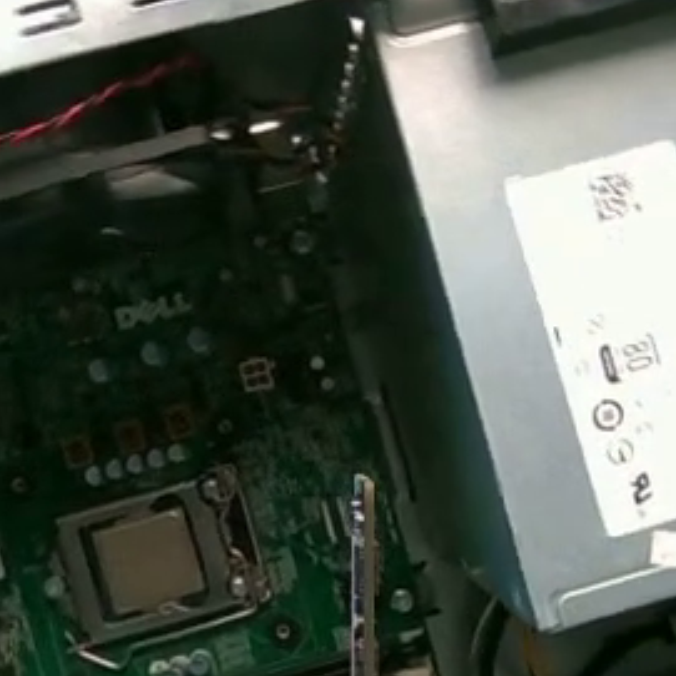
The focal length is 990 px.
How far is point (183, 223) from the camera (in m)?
0.288
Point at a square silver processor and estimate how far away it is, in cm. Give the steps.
Pixel: (163, 560)
Endpoints: (67, 586), (252, 535)
Apparent size = √((252 - 67)² + (586 - 535)²) = 192 px
Real size ≈ 6.6 cm
Distance from the camera = focal length × real size / apparent size = 990 × 6.6 / 192 = 34.0 cm
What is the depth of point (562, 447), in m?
0.209
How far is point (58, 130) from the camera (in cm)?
20.3
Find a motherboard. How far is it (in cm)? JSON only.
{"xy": [13, 527], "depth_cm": 34.5}
